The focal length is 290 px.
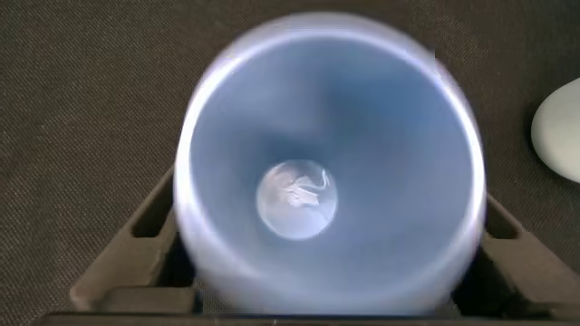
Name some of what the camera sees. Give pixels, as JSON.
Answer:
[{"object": "water", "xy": [297, 200]}]

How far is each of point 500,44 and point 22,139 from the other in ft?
1.031

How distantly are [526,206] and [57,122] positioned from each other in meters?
0.287

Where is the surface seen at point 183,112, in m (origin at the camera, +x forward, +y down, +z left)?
(0.181, -0.030, 0.062)

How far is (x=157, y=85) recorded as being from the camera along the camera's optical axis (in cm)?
18.4

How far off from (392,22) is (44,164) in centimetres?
23.8

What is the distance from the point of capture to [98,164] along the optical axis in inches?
6.74

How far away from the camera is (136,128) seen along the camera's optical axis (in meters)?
0.177

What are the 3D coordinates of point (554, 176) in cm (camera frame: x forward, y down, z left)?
(17.7, 0.9, -16.5)

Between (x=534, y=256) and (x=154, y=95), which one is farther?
(x=154, y=95)

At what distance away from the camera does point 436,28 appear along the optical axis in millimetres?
200

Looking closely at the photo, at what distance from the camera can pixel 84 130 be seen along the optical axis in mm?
176

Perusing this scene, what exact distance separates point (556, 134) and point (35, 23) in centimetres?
33.1

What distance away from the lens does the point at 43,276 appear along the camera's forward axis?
0.156 meters

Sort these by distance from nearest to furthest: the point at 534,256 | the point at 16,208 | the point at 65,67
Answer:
the point at 534,256 < the point at 16,208 < the point at 65,67

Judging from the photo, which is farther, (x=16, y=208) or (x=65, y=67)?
(x=65, y=67)

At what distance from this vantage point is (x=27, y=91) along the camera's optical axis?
181 mm

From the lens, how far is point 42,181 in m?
0.168
